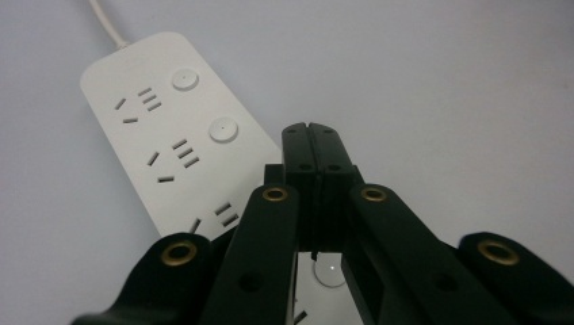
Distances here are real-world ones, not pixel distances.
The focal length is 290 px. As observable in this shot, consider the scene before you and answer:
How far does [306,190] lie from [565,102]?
0.220 m

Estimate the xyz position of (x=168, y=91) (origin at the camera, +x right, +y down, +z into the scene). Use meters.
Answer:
(-0.065, -0.039, 0.162)

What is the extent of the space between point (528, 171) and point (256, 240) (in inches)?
7.38

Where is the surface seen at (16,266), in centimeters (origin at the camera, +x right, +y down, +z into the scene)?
(-13.8, 5.4, 15.0)

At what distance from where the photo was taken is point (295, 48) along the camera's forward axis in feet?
0.721

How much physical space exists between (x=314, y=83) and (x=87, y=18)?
195 mm

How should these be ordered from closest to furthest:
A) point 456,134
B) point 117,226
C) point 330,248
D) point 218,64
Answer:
point 330,248 < point 117,226 < point 456,134 < point 218,64

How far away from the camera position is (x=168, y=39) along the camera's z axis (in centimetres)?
18.0

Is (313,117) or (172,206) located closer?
(172,206)

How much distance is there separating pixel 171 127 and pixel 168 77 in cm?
3.5

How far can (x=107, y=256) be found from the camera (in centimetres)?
15.2

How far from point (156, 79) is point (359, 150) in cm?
12.6

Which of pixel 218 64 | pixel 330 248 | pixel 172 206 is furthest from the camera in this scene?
pixel 218 64

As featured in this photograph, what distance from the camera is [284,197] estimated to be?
7.2 cm

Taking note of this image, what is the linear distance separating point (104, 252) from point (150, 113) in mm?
77

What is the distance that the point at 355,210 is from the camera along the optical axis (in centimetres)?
6.8

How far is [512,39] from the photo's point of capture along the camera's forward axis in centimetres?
22.4

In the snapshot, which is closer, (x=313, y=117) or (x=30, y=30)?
(x=313, y=117)

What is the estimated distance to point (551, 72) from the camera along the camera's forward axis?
0.207m

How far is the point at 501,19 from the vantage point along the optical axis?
0.234m

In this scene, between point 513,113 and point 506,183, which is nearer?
point 506,183

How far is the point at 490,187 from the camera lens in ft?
0.548

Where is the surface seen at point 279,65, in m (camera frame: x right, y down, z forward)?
(-0.004, -0.070, 0.212)
